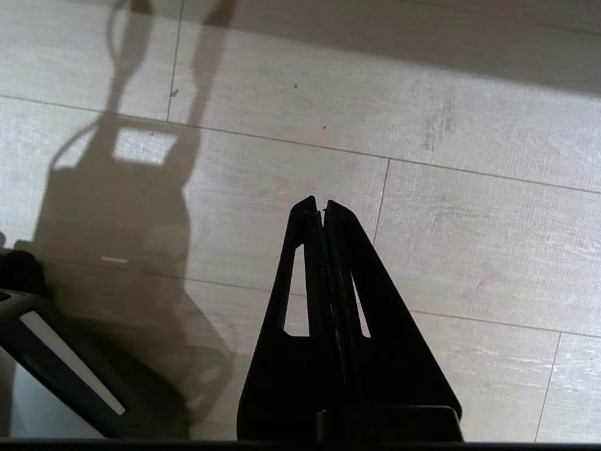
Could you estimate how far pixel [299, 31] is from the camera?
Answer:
50.3 centimetres from the camera.
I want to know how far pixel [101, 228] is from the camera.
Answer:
About 51.5 centimetres from the camera.
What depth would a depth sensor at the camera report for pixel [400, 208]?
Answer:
Roughly 53.9 centimetres.
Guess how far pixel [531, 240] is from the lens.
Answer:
Looks like 55.5 centimetres.
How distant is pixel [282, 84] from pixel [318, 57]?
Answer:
5.7 centimetres
